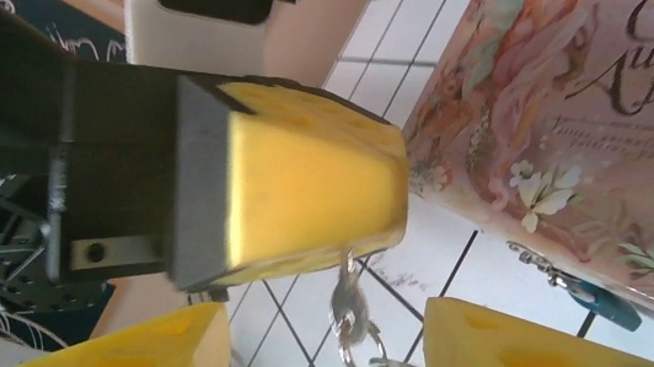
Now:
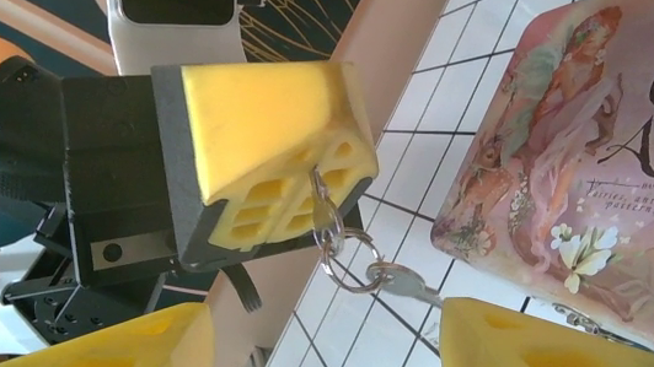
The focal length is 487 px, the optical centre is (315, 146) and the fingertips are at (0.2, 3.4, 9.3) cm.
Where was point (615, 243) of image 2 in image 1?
[577, 183]
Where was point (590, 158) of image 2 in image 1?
[557, 94]
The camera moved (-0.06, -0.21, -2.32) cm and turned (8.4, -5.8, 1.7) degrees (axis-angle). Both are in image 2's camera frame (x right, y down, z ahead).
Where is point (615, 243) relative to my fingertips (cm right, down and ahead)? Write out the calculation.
Match in image 1: (577, 183)
Lens distortion: small
Corrected for the turn = (577, 183) rotated by (-8.4, 5.8, -1.7) degrees = (654, 252)
Disparity in x = 654 − 615 = 39 px
Pixels from centre = 654 − 315 = 339 px
Depth = (focal length × move right − pixels from centre × move ahead) / disparity = (487 × (-0.06) − 339 × (-2.32)) / 39 = (-29.22 − (-786.48)) / 39 = 757.26 / 39 = 19.4 cm
Right of the camera ≈ 12.1 cm
Down from the camera ≈ 3.9 cm
Offset = (right, down, depth) − fingertips = (12.1, 3.9, 19.4) − (0.2, 3.4, 9.3) = (11.9, 0.5, 10.1) cm
Is that point where the fingertips would close? no
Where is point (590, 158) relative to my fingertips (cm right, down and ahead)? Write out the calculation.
Match in image 1: (557, 94)
Lens distortion: small
Corrected for the turn = (557, 94) rotated by (-8.4, 5.8, -1.7) degrees = (620, 156)
Disparity in x = 620 − 590 = 30 px
Pixels from centre = 620 − 315 = 305 px
Depth = (focal length × move right − pixels from centre × move ahead) / disparity = (487 × (-0.06) − 305 × (-2.32)) / 30 = (-29.22 − (-707.6)) / 30 = 678.38 / 30 = 22.6 cm
Right of the camera = (x − centre x) × depth / focal length = (590 − 315) × 22.6 / 487 = 12.8 cm
Down from the camera = (y − centre y) × depth / focal length = (158 − 146) × 22.6 / 487 = 0.6 cm
Offset = (right, down, depth) − fingertips = (12.8, 0.6, 22.6) − (0.2, 3.4, 9.3) = (12.6, -2.8, 13.3) cm
Is that point where the fingertips would close? no
